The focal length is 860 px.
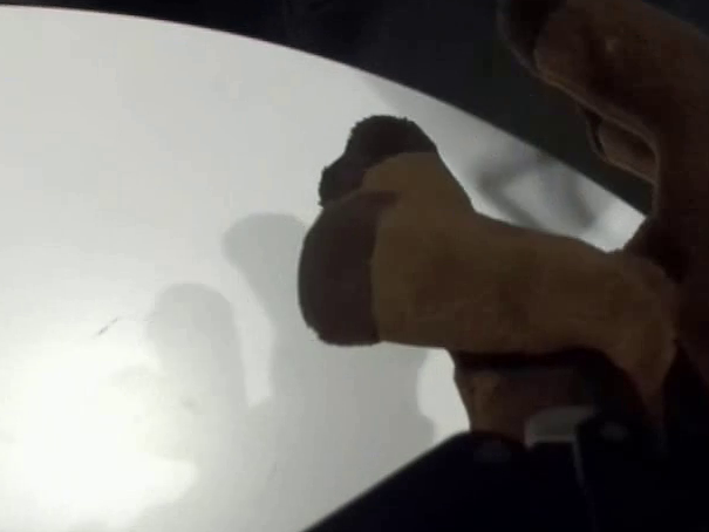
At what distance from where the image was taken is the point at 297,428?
1.237 ft

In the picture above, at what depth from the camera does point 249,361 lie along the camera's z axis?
0.385 metres

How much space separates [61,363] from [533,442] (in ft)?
0.987

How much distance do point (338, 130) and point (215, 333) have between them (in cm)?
11.0

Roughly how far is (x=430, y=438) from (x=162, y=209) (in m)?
0.159

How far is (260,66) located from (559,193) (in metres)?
0.154

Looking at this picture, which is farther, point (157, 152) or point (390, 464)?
point (157, 152)

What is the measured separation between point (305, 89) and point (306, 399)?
146mm

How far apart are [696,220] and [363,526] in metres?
0.089

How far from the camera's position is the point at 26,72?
1.384 feet

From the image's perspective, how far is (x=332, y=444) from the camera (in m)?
0.375

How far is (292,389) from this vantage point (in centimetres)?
38.1

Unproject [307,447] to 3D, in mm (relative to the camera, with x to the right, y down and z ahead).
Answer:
(-19, 78, 375)

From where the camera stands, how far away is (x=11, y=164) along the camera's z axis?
410mm

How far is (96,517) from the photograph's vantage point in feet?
1.211

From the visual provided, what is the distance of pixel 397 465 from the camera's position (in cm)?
37.2

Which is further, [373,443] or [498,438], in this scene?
[373,443]

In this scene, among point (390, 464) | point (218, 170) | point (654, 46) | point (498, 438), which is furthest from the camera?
point (218, 170)

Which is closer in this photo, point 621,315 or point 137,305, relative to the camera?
point 621,315

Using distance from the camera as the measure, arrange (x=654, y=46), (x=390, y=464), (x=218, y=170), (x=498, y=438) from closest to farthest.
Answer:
1. (x=498, y=438)
2. (x=654, y=46)
3. (x=390, y=464)
4. (x=218, y=170)

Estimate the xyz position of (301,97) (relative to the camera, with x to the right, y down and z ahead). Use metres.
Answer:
(-0.024, -0.079, 0.416)

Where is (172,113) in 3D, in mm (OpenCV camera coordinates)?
(-82, -71, 415)

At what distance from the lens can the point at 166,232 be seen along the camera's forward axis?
401 mm
